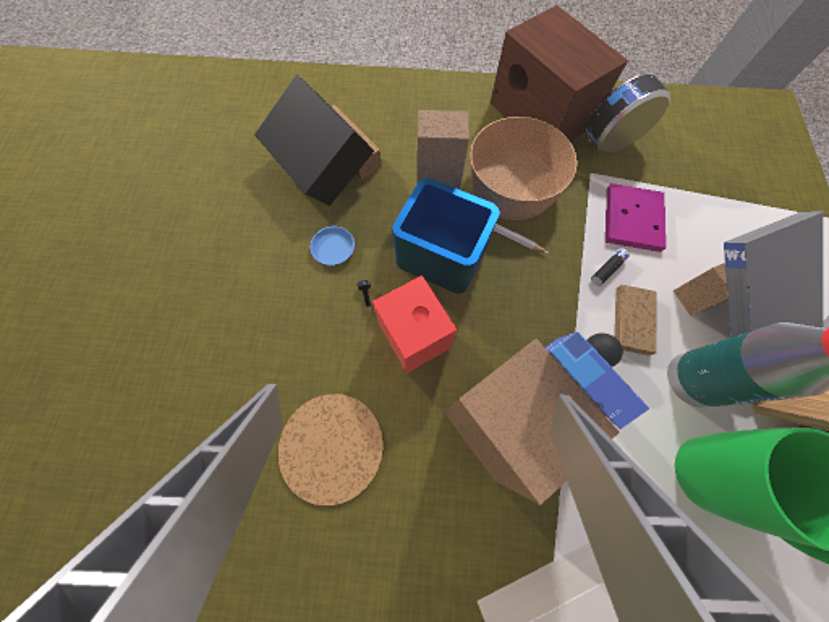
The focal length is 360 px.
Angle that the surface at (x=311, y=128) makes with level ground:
28°
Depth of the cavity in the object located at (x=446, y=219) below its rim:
0.063 m
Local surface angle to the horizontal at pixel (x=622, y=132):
90°
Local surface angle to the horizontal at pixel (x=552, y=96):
90°
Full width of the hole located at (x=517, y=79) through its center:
0.033 m
